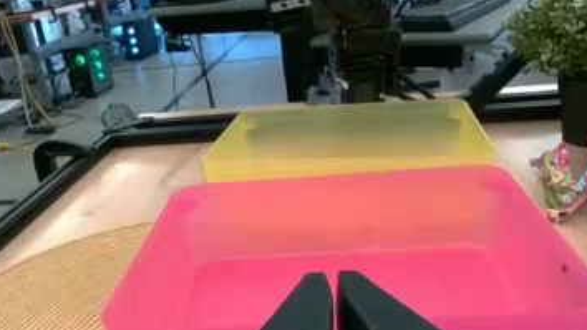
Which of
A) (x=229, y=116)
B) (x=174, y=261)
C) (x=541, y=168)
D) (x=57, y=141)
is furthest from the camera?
(x=229, y=116)

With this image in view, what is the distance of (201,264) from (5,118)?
15.092 ft

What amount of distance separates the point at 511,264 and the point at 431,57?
765mm

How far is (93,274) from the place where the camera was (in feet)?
1.525

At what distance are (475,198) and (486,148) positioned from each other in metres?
0.068

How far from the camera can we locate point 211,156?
0.534 meters

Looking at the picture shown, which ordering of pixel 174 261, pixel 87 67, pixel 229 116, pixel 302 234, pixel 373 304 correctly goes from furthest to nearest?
pixel 87 67 > pixel 229 116 > pixel 302 234 > pixel 174 261 > pixel 373 304

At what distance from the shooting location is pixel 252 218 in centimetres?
45.5

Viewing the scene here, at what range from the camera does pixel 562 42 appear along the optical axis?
23.18 inches

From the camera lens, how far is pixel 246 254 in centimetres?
46.8

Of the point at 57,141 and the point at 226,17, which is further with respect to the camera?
the point at 226,17

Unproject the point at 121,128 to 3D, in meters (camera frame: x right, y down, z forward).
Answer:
(-0.275, -0.057, 0.856)

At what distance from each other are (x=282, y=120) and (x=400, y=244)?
0.272 meters

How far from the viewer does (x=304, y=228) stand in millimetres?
457

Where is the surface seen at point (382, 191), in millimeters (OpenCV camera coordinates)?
(72, 22, 441)

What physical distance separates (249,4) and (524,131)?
777mm

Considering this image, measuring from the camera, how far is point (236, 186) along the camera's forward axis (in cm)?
44.4

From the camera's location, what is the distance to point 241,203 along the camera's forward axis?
0.451 meters

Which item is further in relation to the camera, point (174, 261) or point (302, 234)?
point (302, 234)

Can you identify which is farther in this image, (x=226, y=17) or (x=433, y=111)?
(x=226, y=17)

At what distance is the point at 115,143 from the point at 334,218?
48.2 centimetres

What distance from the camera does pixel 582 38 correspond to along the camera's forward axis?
1.882ft

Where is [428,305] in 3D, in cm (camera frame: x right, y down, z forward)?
(9.6, 10.1, 38.0)
